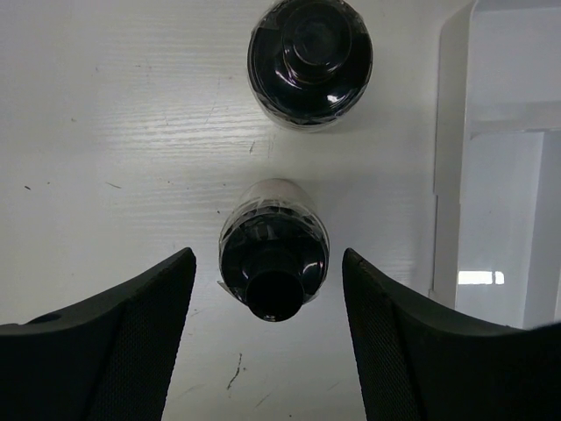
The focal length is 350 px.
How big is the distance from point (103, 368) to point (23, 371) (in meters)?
0.021

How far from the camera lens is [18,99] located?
263mm

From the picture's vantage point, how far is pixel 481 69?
9.97 inches

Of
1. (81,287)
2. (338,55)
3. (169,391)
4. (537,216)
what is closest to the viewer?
(338,55)

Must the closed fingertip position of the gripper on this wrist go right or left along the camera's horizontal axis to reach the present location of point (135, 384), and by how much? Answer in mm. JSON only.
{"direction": "left", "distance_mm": 32}

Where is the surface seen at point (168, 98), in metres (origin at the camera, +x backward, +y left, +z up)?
(-0.261, 0.085, 0.088)

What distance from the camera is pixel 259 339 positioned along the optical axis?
30.5cm

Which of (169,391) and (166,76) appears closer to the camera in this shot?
(166,76)

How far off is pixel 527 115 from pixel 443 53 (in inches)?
3.25

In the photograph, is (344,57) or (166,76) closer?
(344,57)

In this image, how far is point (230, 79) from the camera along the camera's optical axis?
258 mm

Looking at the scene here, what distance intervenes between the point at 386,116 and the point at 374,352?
0.210 m

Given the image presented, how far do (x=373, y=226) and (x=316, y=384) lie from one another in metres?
0.157

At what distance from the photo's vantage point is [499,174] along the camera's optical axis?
0.268 metres

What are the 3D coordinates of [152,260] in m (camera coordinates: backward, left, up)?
(-0.290, 0.108, -0.040)

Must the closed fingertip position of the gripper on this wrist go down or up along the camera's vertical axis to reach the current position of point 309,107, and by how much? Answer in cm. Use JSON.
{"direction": "up", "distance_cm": 6.4}

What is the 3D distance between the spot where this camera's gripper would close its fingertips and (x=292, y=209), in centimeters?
3.7

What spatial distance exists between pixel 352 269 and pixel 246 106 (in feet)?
0.589

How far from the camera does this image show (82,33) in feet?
0.827

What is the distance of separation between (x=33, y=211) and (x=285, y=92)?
249 mm

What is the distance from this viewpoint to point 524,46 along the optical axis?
250 mm

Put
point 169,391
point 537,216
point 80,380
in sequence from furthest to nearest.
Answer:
1. point 169,391
2. point 537,216
3. point 80,380

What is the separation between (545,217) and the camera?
0.276 meters

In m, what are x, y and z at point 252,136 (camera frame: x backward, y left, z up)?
(-0.267, 0.021, 0.060)

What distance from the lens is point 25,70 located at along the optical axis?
25.8 cm

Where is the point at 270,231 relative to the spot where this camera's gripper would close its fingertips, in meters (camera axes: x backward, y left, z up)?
(-0.020, -0.001, 0.008)

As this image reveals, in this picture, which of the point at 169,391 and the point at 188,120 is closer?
the point at 188,120
